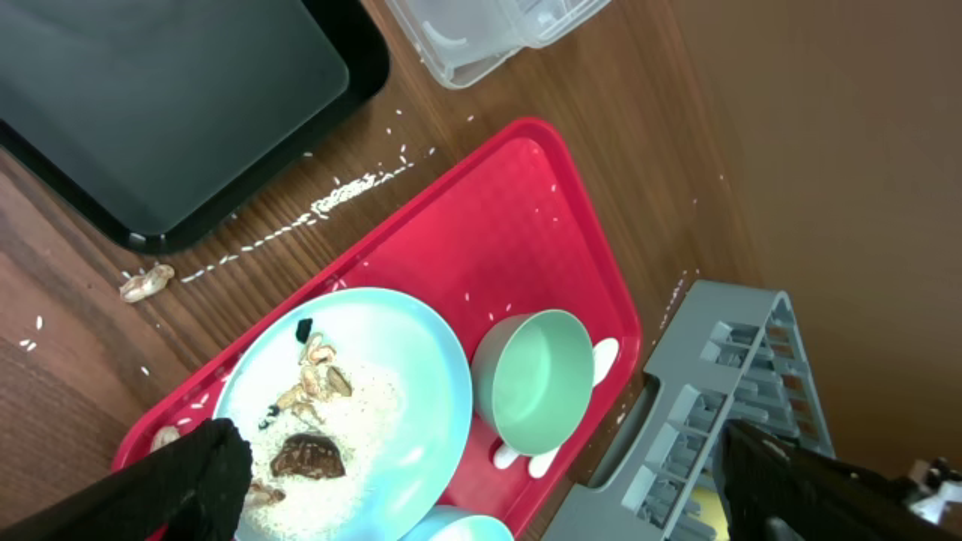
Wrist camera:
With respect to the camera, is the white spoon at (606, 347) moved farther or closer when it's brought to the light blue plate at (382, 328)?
Closer
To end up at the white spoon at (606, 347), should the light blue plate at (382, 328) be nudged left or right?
Right
